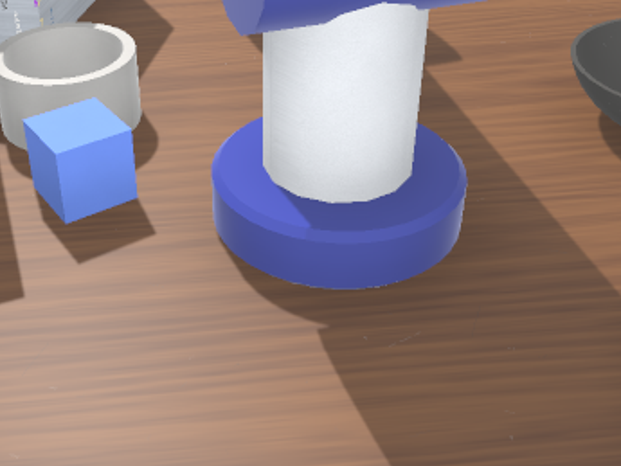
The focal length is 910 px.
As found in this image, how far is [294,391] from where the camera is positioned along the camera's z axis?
15.47 inches

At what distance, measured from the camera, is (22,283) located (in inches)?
17.35

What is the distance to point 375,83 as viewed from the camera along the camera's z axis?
1.343 ft

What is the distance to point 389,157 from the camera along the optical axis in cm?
44.0

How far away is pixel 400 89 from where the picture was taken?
42.0 centimetres

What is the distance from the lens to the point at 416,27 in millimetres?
409

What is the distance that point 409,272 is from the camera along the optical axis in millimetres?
449
